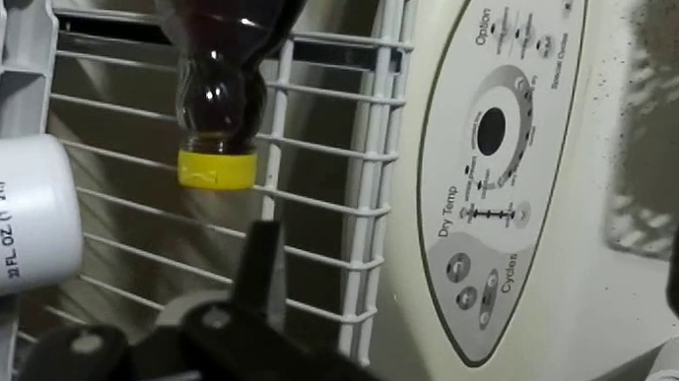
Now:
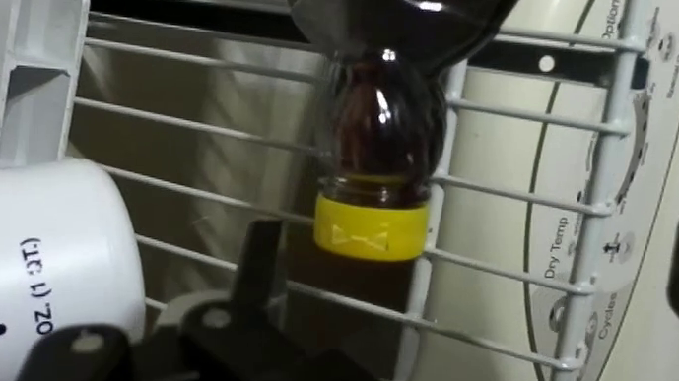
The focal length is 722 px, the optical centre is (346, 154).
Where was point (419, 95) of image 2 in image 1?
[235, 79]
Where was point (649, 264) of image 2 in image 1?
[550, 231]
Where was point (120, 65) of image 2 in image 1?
[117, 74]
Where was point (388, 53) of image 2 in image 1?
[214, 53]
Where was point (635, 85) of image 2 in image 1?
[391, 69]
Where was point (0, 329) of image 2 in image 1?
out of view
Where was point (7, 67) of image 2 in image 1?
out of view
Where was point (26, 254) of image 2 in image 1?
out of view
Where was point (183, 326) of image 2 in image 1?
on the gripper
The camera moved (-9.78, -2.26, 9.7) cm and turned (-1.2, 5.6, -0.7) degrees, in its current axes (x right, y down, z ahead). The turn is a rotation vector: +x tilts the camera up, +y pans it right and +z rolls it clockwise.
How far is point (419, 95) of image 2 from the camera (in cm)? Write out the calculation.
Same point in image 1: (235, 79)
Lens distortion: small
Without the rotation = (235, 79) rotated by (1.2, -5.6, 0.7) degrees = (162, 60)
Shift in x = 162 - 419 = -257 px
Pixels from centre = 162 - 346 = -184 px
Depth = (focal length · move right - pixels from centre · move ahead) / shift = (722 · (-9.78) - (-184) · 9.7) / (-257) = (-7061.16 - (-1784.8)) / (-257) = -5276.36 / (-257) = 20.5 cm
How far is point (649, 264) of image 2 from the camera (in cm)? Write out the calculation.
Same point in image 1: (550, 231)
Lens distortion: small
Without the rotation = (550, 231) rotated by (1.2, -5.6, 0.7) degrees = (474, 216)
Shift in x = 474 - 649 = -175 px
Pixels from centre = 474 - 346 = 128 px
Depth = (focal length · move right - pixels from centre · move ahead) / shift = (722 · (-9.78) - 128 · 9.7) / (-175) = (-7061.16 - 1241.6) / (-175) = -8302.76 / (-175) = 47.4 cm
